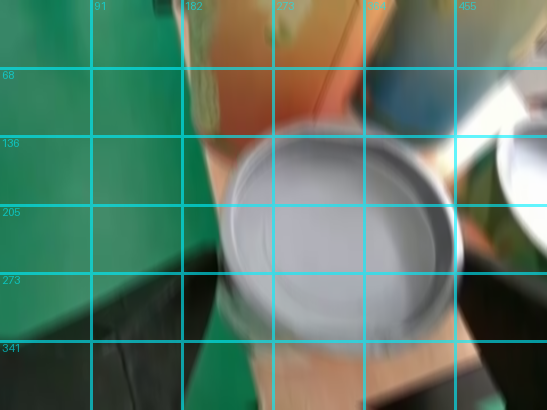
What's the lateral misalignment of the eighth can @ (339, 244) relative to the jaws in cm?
0.2 left
